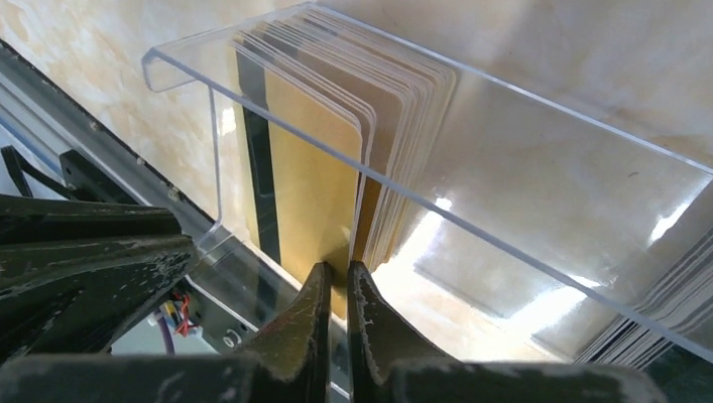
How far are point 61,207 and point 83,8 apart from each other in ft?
0.54

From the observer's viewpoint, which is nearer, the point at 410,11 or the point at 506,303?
the point at 410,11

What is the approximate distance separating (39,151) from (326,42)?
35.0 centimetres

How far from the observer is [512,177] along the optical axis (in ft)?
0.45

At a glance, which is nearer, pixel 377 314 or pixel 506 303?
pixel 377 314

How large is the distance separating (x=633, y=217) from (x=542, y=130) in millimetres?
36

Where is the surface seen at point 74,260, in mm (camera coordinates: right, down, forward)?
(-64, 13, 98)

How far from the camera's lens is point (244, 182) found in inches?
5.68

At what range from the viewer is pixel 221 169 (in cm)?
22.9

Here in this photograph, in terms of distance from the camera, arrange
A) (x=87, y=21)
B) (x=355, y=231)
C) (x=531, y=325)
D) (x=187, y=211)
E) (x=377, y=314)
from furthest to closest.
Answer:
1. (x=187, y=211)
2. (x=87, y=21)
3. (x=531, y=325)
4. (x=355, y=231)
5. (x=377, y=314)

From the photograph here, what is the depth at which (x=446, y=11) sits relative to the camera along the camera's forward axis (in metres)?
0.12

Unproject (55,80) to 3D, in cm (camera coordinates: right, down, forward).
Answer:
(-19.7, -7.9, 28.2)

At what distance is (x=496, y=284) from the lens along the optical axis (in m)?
0.17

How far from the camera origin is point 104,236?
4.58 inches

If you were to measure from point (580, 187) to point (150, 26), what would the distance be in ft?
0.63

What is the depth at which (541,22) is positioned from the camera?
0.366 ft

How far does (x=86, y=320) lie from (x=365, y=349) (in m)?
0.07

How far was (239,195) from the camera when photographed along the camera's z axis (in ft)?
0.76

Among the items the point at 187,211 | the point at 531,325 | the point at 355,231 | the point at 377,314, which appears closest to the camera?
the point at 377,314

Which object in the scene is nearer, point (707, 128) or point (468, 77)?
point (707, 128)

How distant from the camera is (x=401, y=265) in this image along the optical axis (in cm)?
19.0

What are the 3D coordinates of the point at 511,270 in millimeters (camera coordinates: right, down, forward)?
(56, 25, 158)

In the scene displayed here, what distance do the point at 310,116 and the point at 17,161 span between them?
0.27m
